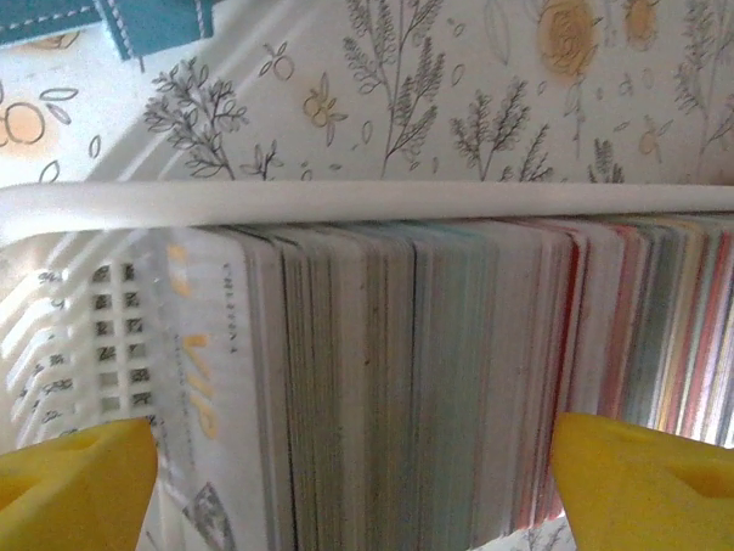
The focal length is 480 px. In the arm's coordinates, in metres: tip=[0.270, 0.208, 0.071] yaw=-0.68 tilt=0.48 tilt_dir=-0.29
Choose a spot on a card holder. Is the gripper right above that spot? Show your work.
Card holder: at (139, 4)
Spot straight below the gripper: (348, 432)
Error right in the image ≈ -0.027 m
Error up in the image ≈ 0.087 m
Image right, in the arm's axes = (cos(yaw), sin(yaw)) = (cos(-0.68), sin(-0.68)) = (0.778, -0.629)
Image up, in the arm's axes = (-sin(yaw), cos(yaw)) = (0.629, 0.778)
Move = error right * image right + error up * image up = -0.027 * (0.778, -0.629) + 0.087 * (0.629, 0.778) = (0.034, 0.085) m
Goal = tip + move = (0.270, 0.208) + (0.034, 0.085) = (0.304, 0.293) m
Length of the move = sqrt(0.034^2 + 0.085^2) = 0.092 m
Lined up (within 0.02 m)? 0.092 >= 0.02, so no
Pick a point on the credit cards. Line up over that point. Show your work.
Credit cards: at (442, 369)
Spot straight below the gripper: (348, 432)
Error right in the image ≈ 0.022 m
Error up in the image ≈ 0.009 m
Image right, in the arm's axes = (cos(yaw), sin(yaw)) = (cos(-0.68), sin(-0.68)) = (0.778, -0.629)
Image up, in the arm's axes = (-sin(yaw), cos(yaw)) = (0.629, 0.778)
Move = error right * image right + error up * image up = 0.022 * (0.778, -0.629) + 0.009 * (0.629, 0.778) = (0.023, -0.007) m
Goal = tip + move = (0.270, 0.208) + (0.023, -0.007) = (0.293, 0.201) m
Length of the move = sqrt(0.023^2 + (-0.007)^2) = 0.024 m
Lined up before the move (within 0.02 m)? 0.024 >= 0.02, so no
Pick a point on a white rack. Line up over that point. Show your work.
White rack: at (199, 198)
Spot straight below the gripper: (348, 432)
Error right in the image ≈ -0.022 m
Error up in the image ≈ 0.046 m
Image right, in the arm's axes = (cos(yaw), sin(yaw)) = (cos(-0.68), sin(-0.68)) = (0.778, -0.629)
Image up, in the arm's axes = (-sin(yaw), cos(yaw)) = (0.629, 0.778)
Move = error right * image right + error up * image up = -0.022 * (0.778, -0.629) + 0.046 * (0.629, 0.778) = (0.012, 0.050) m
Goal = tip + move = (0.270, 0.208) + (0.012, 0.050) = (0.282, 0.258) m
Length of the move = sqrt(0.012^2 + 0.050^2) = 0.051 m
Lined up before the move (within 0.02 m)? 0.051 >= 0.02, so no
